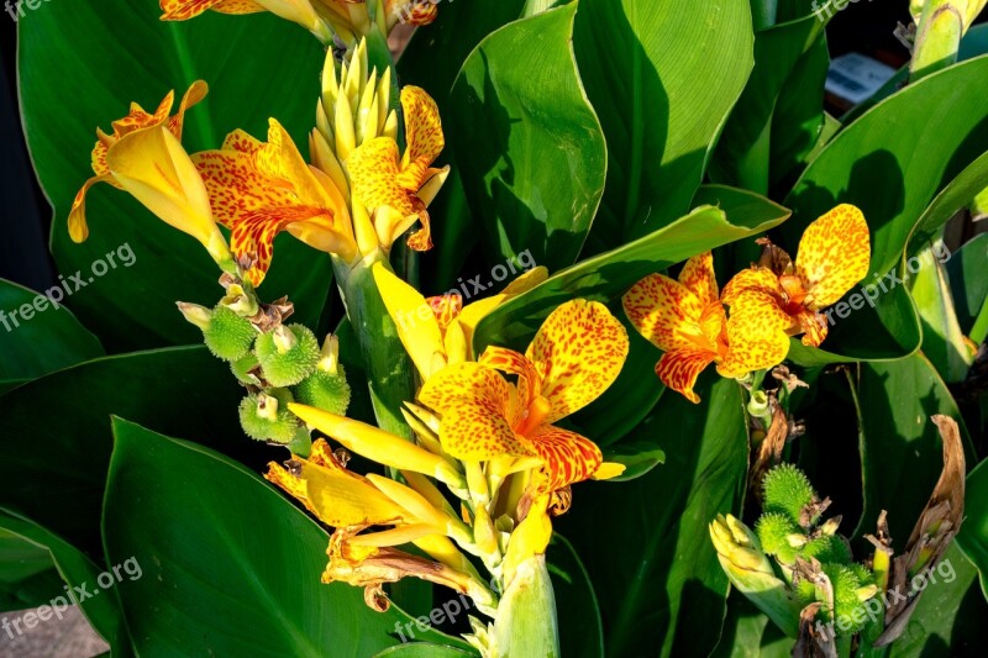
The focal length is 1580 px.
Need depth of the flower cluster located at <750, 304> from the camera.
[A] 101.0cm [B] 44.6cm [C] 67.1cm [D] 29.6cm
[C] 67.1cm
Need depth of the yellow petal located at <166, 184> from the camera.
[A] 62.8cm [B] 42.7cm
[A] 62.8cm
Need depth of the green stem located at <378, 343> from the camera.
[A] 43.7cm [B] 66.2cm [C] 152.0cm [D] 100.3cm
[B] 66.2cm
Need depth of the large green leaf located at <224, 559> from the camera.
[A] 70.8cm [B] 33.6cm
[A] 70.8cm
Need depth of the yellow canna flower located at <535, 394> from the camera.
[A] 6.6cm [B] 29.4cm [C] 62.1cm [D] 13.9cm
[C] 62.1cm
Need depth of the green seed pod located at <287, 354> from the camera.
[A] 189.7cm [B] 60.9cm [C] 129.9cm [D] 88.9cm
[B] 60.9cm
